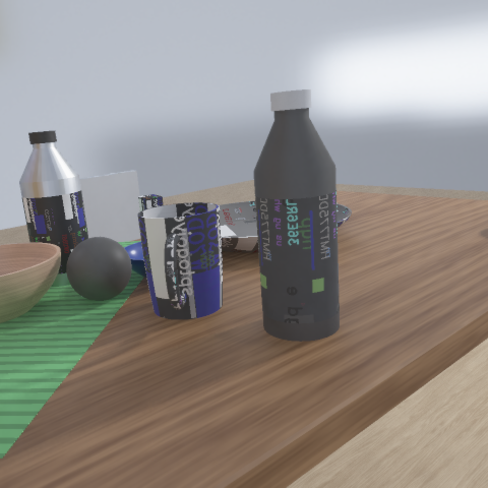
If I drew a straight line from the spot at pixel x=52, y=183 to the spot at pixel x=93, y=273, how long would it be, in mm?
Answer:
About 135 mm
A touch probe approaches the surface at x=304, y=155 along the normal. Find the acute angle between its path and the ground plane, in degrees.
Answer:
About 26°
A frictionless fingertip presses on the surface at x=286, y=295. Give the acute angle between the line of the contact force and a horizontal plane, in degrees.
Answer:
About 0°
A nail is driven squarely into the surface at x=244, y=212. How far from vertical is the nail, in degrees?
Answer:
About 33°
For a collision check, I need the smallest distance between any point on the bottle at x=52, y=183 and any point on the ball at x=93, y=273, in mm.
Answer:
About 45 mm
